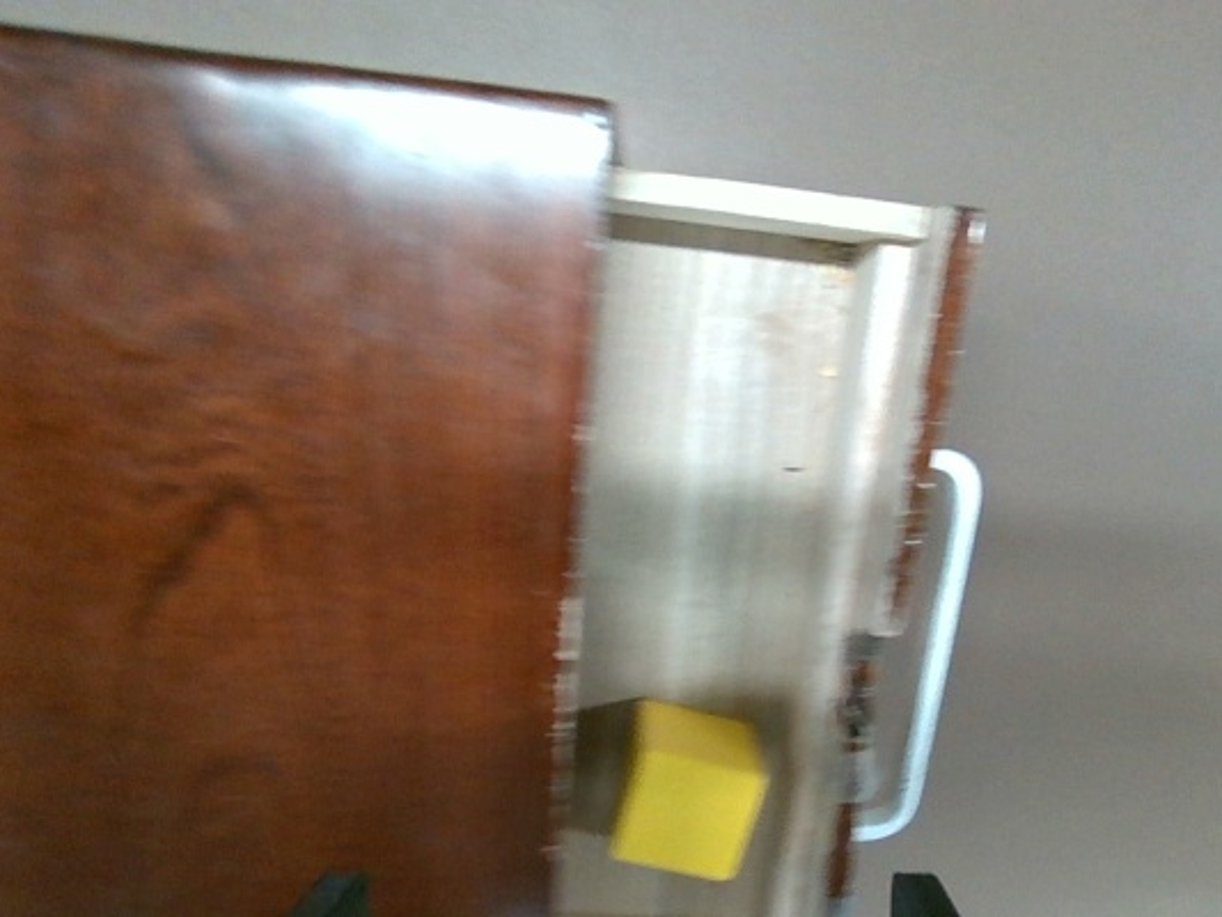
Compared with the yellow block at column 698, row 778, the handle is, in distance from the camera, farther.
With the yellow block at column 698, row 778 as the reference, the handle lies to the right in the picture.
